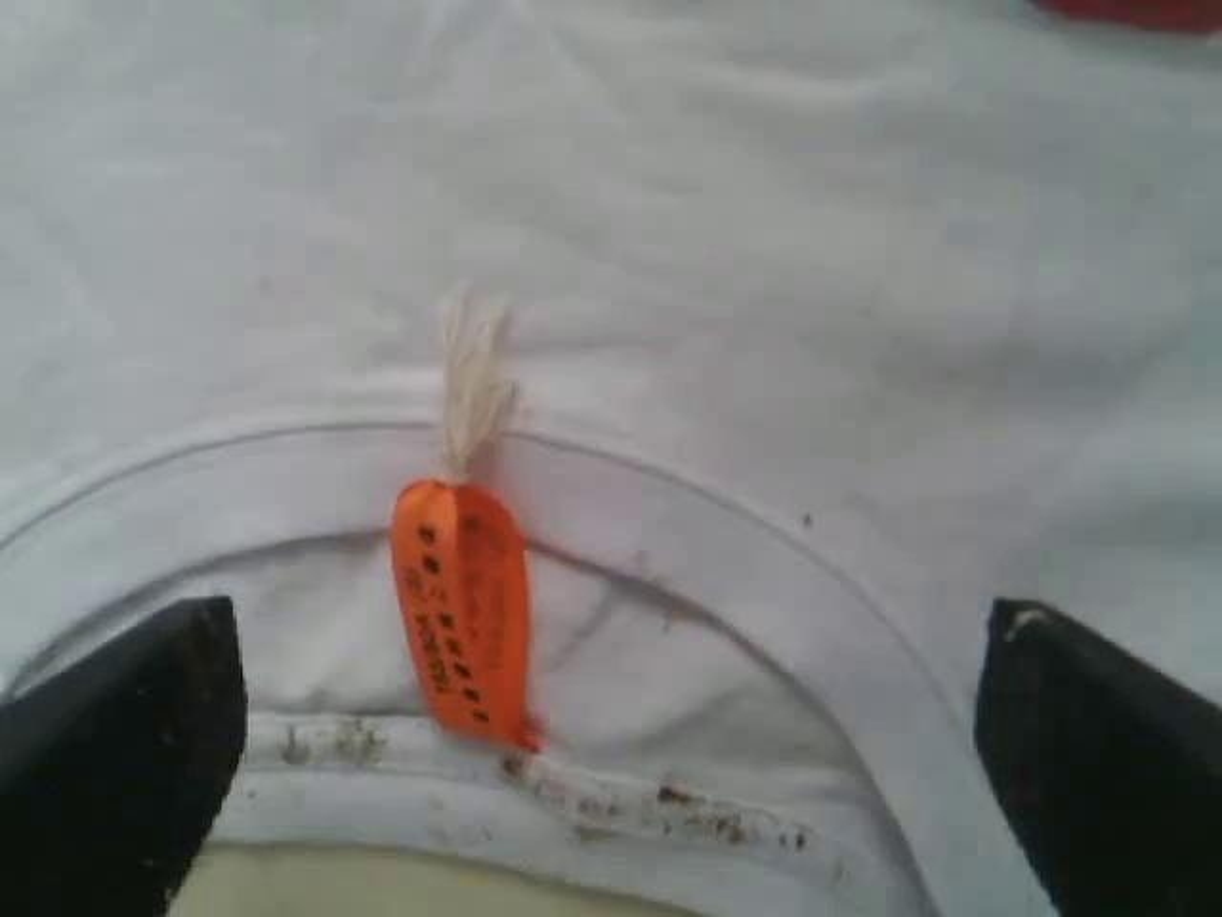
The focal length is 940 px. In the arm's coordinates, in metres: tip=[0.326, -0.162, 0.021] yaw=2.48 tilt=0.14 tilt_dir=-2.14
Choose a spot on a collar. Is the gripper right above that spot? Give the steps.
Collar: pixel (631, 518)
Where the gripper would land: (620, 565)
Error right in the picture: about 0.002 m
Error up in the picture: about 0.008 m
Picture right, in the arm's axes = (cos(yaw), sin(yaw)) = (cos(2.48), sin(2.48)) = (-0.789, 0.614)
Picture up, in the arm's axes = (-sin(yaw), cos(yaw)) = (-0.614, -0.789)
Move = error right * picture right + error up * picture up = 0.002 * (-0.789, 0.614) + 0.008 * (-0.614, -0.789) = (-0.006, -0.005) m
New position = tip + move = (0.326, -0.162) + (-0.006, -0.005) = (0.320, -0.167) m
Length of the move = sqrt((-0.006)^2 + (-0.005)^2) = 0.008 m
Lined up (within 0.02 m)? 0.008 < 0.02, so yes
